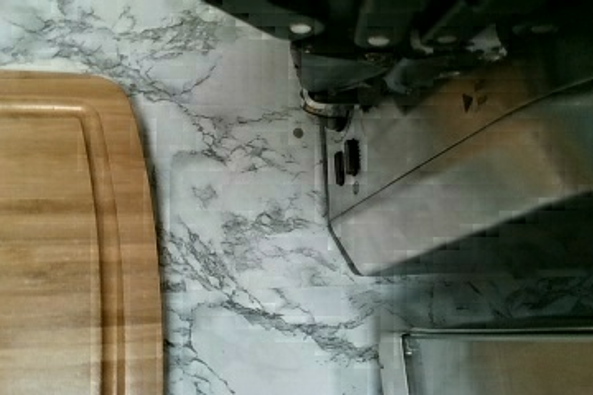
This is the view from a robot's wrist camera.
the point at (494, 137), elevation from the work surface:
5.7 inches.
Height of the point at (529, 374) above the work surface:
4.7 inches.
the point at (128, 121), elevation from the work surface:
0.8 inches.
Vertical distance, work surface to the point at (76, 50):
0.0 inches.
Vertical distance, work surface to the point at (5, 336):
0.8 inches.
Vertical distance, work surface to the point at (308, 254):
0.0 inches.
